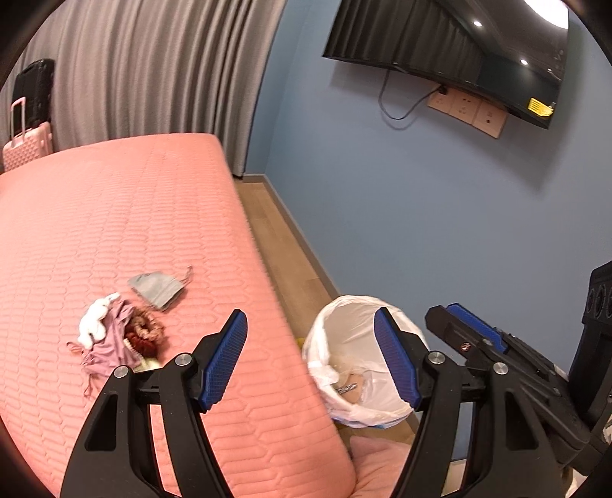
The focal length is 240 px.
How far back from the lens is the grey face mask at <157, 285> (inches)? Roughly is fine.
The camera is 13 inches from the grey face mask at <157, 285>.

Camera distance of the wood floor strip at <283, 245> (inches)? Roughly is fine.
Looks like 53 inches.

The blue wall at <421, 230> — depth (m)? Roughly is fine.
0.68 meters from the camera.

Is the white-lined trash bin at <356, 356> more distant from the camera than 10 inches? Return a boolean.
true

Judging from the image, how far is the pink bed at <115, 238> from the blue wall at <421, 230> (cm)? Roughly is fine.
Best guess: 84 centimeters.

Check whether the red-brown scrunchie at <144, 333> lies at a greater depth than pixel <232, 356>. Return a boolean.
true

